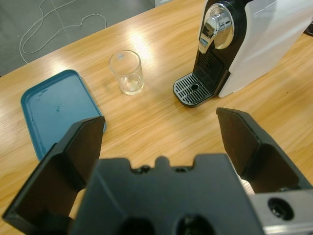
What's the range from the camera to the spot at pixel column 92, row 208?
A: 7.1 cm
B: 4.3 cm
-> B
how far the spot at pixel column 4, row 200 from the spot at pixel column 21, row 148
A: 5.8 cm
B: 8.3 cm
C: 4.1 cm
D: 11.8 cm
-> D
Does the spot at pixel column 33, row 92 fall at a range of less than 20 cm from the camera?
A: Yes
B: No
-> B
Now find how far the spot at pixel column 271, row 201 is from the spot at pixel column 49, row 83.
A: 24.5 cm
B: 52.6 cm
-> B
